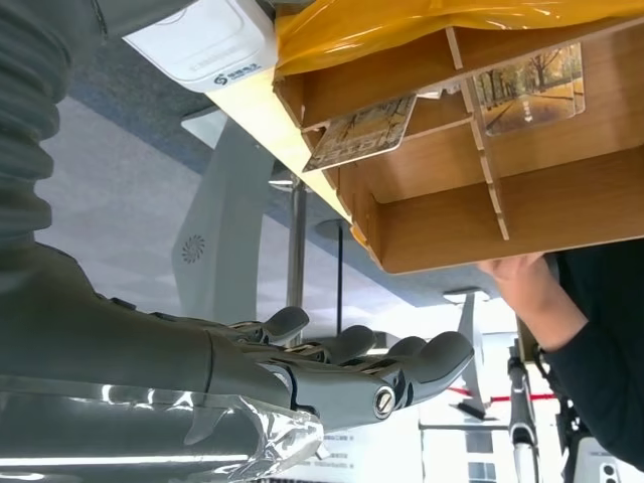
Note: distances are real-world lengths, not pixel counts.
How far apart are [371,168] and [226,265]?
108.7cm

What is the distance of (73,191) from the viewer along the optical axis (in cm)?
219.1

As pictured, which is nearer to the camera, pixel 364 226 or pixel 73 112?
pixel 364 226

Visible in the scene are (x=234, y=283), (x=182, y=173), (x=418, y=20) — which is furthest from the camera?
(x=182, y=173)

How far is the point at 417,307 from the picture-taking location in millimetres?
4195

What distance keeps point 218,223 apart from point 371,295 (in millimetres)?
2633

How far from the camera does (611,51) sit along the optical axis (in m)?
0.242

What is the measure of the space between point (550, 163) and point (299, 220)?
154.6 cm

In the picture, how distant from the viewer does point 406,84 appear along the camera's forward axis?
9.49 inches

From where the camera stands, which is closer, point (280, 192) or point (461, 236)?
point (461, 236)

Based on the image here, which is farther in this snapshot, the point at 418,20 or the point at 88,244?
the point at 88,244

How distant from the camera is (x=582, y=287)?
2.565 ft

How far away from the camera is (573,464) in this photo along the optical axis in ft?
5.125

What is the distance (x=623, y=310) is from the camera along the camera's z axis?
2.322ft

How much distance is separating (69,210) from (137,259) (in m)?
0.748

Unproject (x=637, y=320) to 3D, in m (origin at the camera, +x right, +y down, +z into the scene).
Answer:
(0.521, 0.131, 0.687)

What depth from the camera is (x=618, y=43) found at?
238 millimetres

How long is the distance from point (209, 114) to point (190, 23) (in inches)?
53.82

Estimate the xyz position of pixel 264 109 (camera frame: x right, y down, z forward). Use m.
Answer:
(-0.050, -0.115, 0.381)

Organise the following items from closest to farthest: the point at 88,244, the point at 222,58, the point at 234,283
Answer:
the point at 222,58 < the point at 234,283 < the point at 88,244

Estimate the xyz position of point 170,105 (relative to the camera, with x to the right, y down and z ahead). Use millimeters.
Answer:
(-538, -486, 1569)

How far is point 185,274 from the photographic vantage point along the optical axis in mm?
1388
